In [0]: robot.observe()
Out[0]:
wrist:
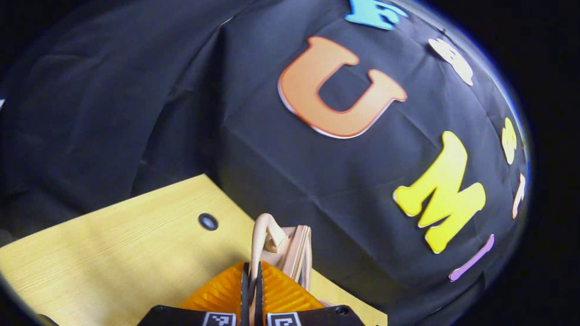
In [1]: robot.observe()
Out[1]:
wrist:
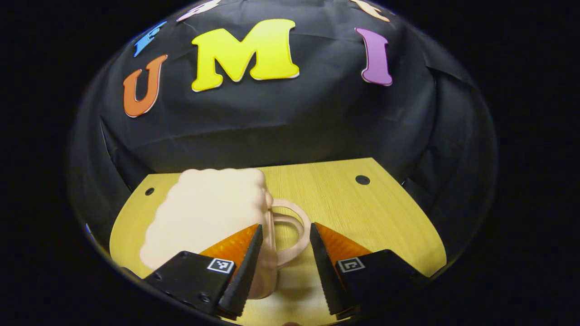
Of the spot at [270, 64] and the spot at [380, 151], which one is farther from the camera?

spot at [380, 151]

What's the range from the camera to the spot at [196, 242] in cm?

10.7

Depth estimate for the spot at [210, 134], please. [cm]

43.5

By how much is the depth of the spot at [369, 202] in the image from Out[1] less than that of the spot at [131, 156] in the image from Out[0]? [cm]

10.5

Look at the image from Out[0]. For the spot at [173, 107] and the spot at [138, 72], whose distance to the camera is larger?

spot at [173, 107]

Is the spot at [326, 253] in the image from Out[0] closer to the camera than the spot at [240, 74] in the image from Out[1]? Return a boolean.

False

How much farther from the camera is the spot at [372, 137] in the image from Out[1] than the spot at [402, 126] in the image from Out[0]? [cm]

8.2

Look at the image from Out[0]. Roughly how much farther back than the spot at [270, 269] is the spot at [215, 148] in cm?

41.2

